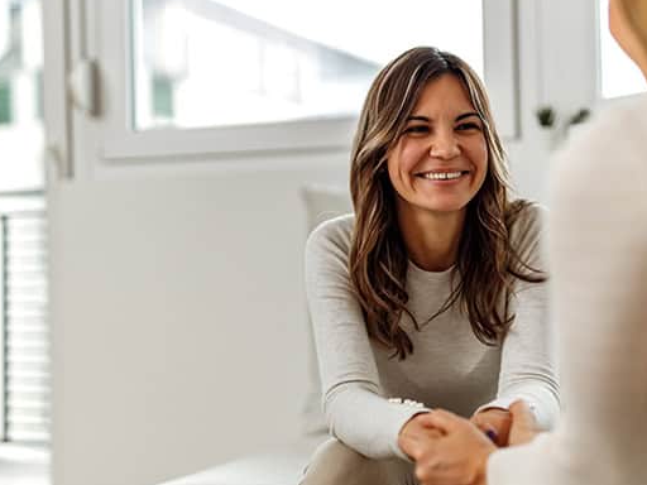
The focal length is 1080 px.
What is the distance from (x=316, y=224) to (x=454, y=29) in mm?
632

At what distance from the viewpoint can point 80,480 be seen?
3.05m

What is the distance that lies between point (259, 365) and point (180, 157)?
1.98 feet

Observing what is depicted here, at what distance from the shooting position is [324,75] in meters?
2.77

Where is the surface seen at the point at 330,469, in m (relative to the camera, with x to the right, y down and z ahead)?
(0.01, 0.32, 1.53)

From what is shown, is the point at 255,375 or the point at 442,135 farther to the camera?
the point at 255,375

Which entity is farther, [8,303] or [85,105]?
[8,303]

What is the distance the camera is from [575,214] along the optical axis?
0.73m

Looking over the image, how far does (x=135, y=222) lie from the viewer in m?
2.95

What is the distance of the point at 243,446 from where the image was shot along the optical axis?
280 centimetres

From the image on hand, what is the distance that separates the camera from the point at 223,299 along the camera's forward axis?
9.27 ft

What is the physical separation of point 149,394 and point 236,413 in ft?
0.91

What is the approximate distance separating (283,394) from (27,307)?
5.01 feet

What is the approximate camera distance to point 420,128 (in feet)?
5.66

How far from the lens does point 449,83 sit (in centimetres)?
171

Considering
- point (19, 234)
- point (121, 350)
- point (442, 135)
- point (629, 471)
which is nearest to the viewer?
point (629, 471)

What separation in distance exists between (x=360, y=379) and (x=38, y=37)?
9.11ft

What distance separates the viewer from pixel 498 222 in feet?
5.71

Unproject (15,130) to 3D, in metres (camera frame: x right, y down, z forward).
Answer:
(-1.20, -0.44, 4.28)

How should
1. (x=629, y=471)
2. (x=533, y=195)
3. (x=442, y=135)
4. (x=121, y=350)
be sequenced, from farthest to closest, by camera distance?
(x=121, y=350) → (x=533, y=195) → (x=442, y=135) → (x=629, y=471)

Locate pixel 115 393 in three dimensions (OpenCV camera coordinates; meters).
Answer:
(-0.57, 0.41, 2.99)

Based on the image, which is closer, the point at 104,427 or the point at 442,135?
the point at 442,135

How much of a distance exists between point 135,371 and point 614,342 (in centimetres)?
235
